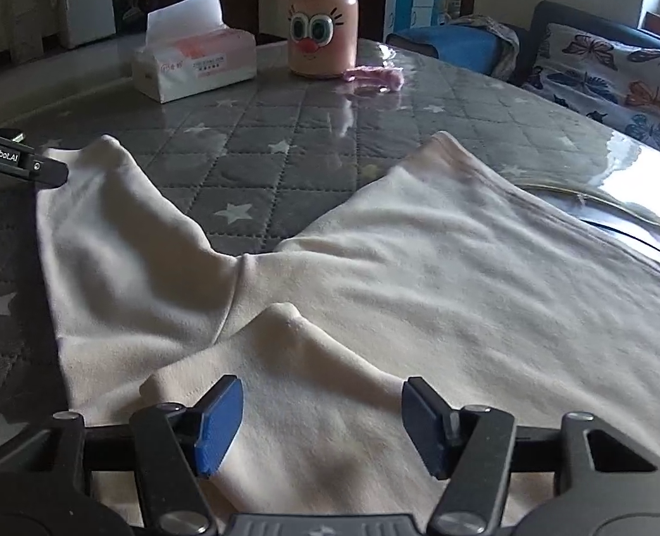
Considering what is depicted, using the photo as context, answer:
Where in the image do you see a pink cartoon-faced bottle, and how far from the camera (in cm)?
(323, 18), 46.0 cm

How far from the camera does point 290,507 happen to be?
0.468ft

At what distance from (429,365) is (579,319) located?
0.096 metres

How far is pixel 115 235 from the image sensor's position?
258 mm

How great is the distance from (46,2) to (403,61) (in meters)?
4.528

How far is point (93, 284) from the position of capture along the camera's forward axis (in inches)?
8.85

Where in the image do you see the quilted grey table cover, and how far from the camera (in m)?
(259, 164), 0.341 m

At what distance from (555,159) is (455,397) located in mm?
289

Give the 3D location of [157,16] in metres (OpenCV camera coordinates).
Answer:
(-0.176, -0.260, 0.410)

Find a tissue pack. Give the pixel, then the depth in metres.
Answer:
(195,62), 0.442 metres

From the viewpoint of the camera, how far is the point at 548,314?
231 mm

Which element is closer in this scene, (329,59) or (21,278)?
(21,278)

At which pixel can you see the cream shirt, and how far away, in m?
(480, 278), 0.251 m

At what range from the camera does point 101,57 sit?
3.319m

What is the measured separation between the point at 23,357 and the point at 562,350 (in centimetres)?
26.6

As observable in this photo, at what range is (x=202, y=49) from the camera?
439 mm

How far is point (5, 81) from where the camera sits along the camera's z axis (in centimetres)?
308.0

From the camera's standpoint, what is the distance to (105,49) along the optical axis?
3505 millimetres

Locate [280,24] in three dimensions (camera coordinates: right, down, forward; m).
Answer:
(-0.322, -1.615, 2.814)

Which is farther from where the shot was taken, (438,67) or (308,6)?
(438,67)

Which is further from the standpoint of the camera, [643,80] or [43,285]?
[643,80]
